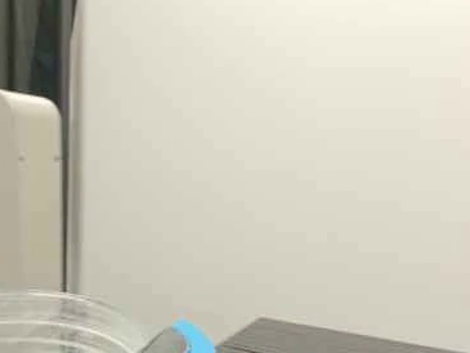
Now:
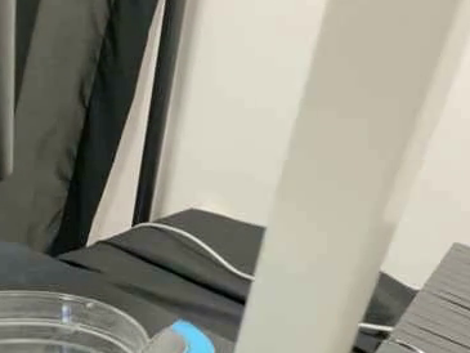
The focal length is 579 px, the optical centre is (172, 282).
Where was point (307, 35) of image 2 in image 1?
[162, 193]
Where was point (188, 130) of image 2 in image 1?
[87, 276]
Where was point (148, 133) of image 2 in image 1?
hidden
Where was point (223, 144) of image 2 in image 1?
[116, 283]
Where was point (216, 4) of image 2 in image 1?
[93, 180]
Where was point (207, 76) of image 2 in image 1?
[95, 233]
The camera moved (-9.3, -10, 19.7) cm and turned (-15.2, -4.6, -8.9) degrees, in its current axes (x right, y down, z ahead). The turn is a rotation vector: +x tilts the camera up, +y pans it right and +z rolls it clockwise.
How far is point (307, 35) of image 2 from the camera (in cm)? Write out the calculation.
In image 1: (162, 193)
Lens distortion: small
Without the rotation = (162, 193) rotated by (15.2, 4.6, 8.9) degrees = (237, 28)
Disparity in x = 237 - 307 = -70 px
Pixels from centre = 237 - 172 = 65 px
Depth = (focal length × move right - pixels from centre × move ahead) / disparity = (579 × (-9.3) - 65 × 19.7) / (-70) = (-5384.7 - 1280.5) / (-70) = -6665.2 / (-70) = 95.2 cm
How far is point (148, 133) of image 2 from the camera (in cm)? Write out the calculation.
In image 1: hidden, so can't triangulate
Depth by eye ≈ 115.3 cm
